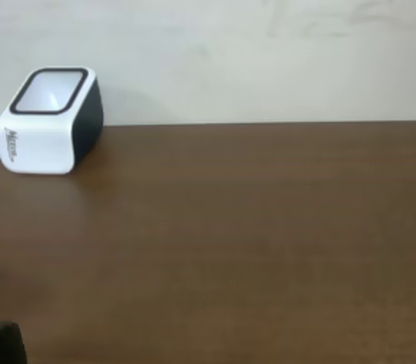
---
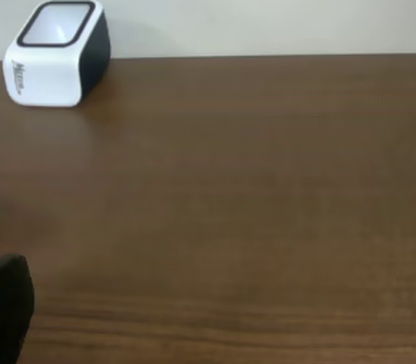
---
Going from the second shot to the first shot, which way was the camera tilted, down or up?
Up
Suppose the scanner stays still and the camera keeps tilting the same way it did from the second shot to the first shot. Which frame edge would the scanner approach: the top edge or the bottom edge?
The bottom edge
